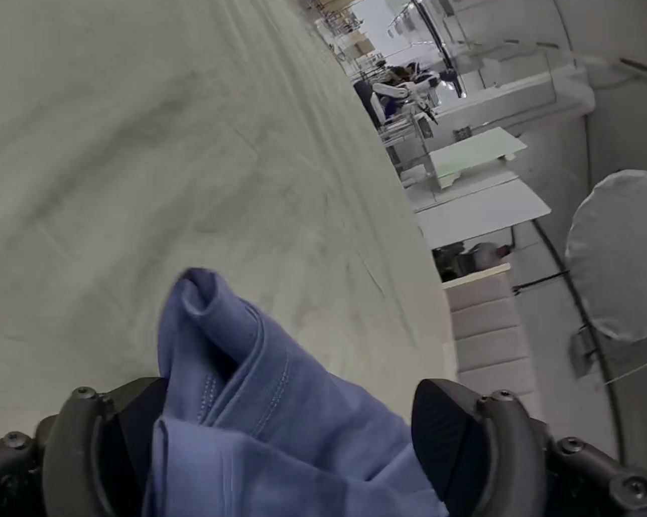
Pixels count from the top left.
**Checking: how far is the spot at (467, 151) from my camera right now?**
about 390.5 centimeters

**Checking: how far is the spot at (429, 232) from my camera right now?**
about 316.3 centimeters

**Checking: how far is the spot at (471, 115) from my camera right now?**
about 487.7 centimeters

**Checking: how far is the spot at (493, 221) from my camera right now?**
about 278.5 centimeters

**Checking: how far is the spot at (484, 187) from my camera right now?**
about 343.0 centimeters

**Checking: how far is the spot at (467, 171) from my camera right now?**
about 391.3 centimeters

